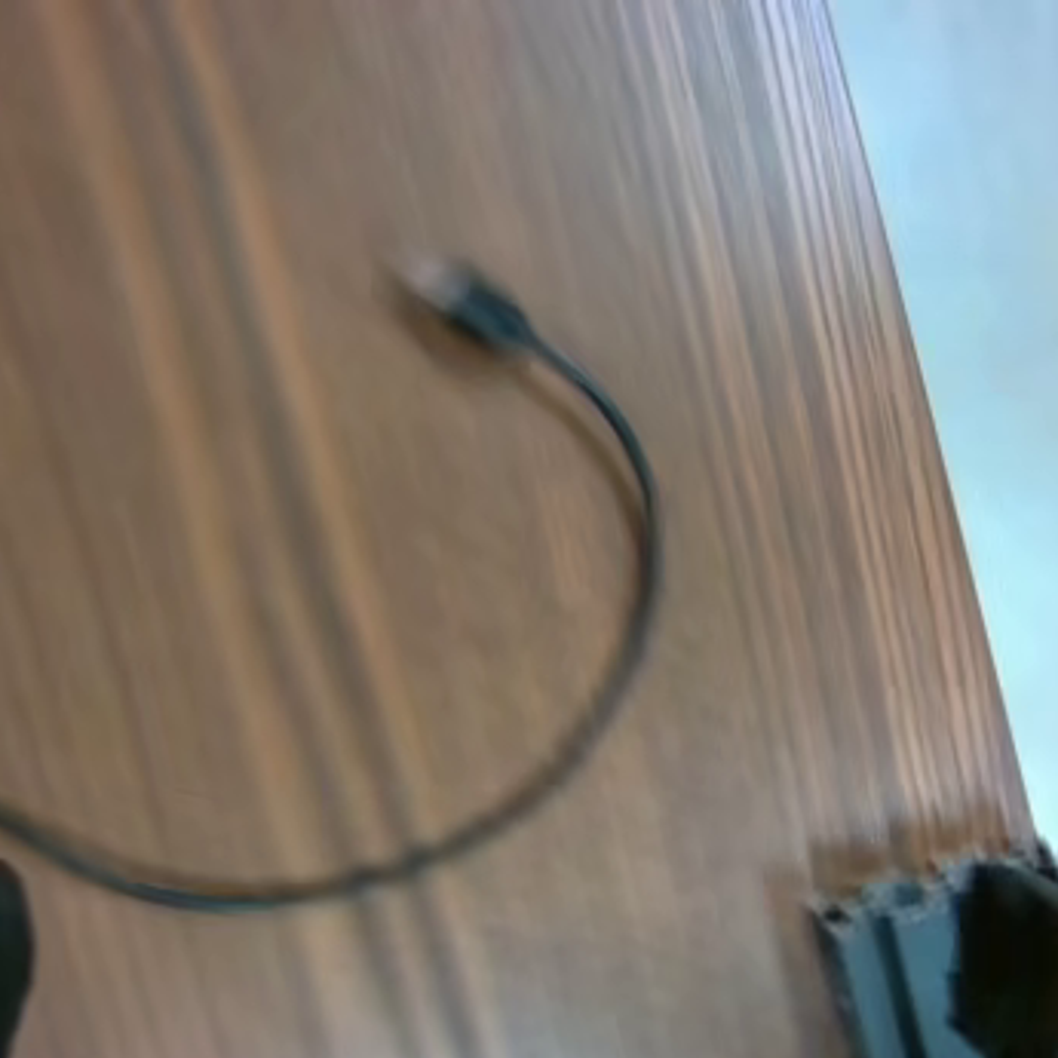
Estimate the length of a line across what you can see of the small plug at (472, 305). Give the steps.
Actual span ≈ 3.4 cm
Edge pixels: (411, 261), (528, 346)
Span in pixels = sqrt((528 - 411)^2 + (346 - 261)^2) = 145 px
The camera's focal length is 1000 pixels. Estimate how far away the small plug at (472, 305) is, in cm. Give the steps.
Depth = focal length * actual span / span in pixels = 1000 * 3.4 / 145 = 23.4 cm
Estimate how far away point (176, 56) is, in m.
0.228
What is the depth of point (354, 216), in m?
0.231
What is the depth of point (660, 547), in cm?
23.5
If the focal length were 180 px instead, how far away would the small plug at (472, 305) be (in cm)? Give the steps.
Depth = focal length * actual span / span in pixels = 180 * 3.4 / 145 = 4.2 cm
